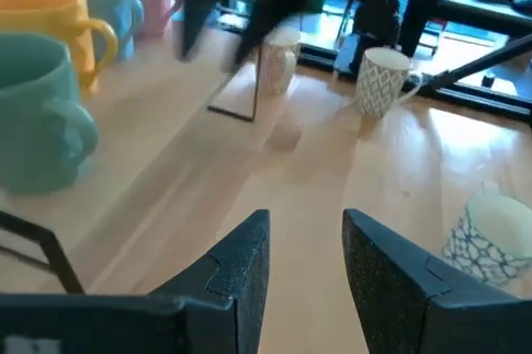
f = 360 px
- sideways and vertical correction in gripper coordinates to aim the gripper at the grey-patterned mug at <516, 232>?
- Right: 25.8 centimeters; down: 15.2 centimeters
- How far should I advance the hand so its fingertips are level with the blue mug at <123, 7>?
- ~33.3 centimeters
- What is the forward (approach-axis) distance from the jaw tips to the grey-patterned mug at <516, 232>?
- ~24.1 centimeters
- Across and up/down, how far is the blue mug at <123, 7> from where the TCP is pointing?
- Left: 17.8 centimeters; up: 8.2 centimeters
